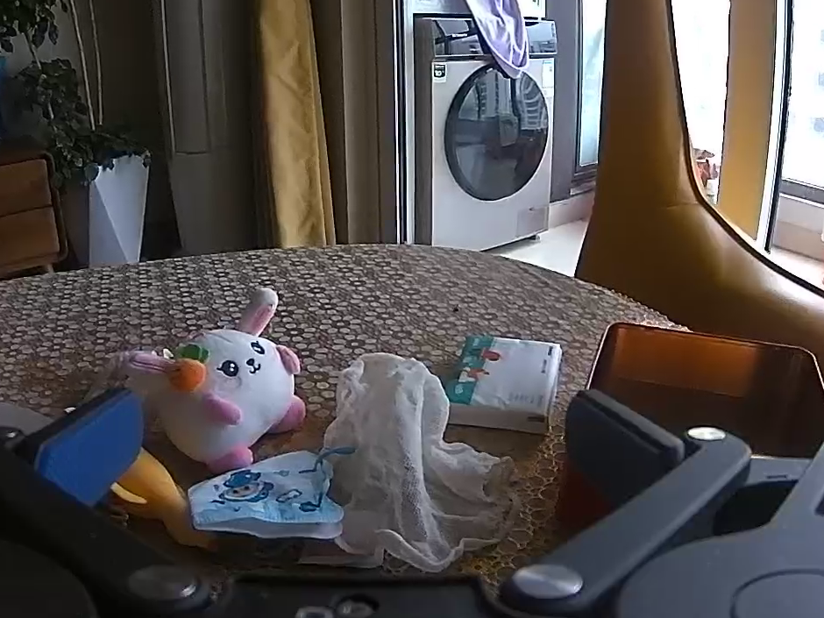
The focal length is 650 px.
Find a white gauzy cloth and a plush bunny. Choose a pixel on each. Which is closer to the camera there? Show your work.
White gauzy cloth: at (426, 501), depth: about 35.8 cm
Plush bunny: at (222, 390), depth: about 41.6 cm
Comparison: 35.8 < 41.6
Closer to the camera: white gauzy cloth
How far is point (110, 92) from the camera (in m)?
1.913
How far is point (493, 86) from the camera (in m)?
2.096
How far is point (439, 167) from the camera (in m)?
2.058
